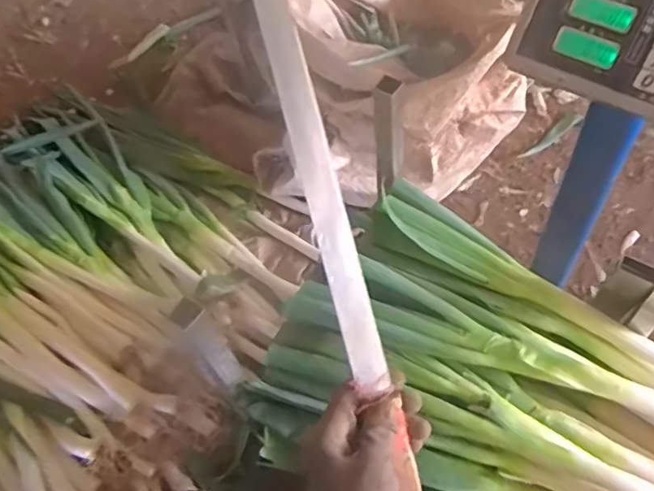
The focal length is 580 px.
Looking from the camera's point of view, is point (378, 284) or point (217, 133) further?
point (217, 133)

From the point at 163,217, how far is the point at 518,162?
2.471 feet

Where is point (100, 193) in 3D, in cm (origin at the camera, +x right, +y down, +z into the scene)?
(-44.2, -10.0, 118.0)

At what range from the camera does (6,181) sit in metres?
1.148

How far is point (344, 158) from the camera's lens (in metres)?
1.132

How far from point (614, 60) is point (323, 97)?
1.926ft

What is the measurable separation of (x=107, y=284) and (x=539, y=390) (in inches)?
29.44

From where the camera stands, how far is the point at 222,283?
1036 mm

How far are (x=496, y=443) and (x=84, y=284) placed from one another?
0.756m

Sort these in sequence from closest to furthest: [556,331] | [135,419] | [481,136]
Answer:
1. [556,331]
2. [135,419]
3. [481,136]

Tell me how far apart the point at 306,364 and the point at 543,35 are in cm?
42.1

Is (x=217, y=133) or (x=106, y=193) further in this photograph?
(x=217, y=133)

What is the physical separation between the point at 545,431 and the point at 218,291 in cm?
61.6

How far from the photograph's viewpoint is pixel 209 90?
4.448 ft

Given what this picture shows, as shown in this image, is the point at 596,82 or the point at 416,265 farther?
the point at 416,265

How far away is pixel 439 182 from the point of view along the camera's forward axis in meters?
1.130

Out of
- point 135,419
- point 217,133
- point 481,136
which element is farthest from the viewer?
point 217,133

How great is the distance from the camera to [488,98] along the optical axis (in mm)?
1027

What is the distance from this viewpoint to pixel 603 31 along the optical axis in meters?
0.538

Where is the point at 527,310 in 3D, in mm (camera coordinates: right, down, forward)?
(231, 75, 658)

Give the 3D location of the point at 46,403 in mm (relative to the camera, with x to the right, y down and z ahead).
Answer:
(-405, 230, 871)

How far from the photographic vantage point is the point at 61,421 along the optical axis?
2.819 feet

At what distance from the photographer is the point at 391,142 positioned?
2.199 ft
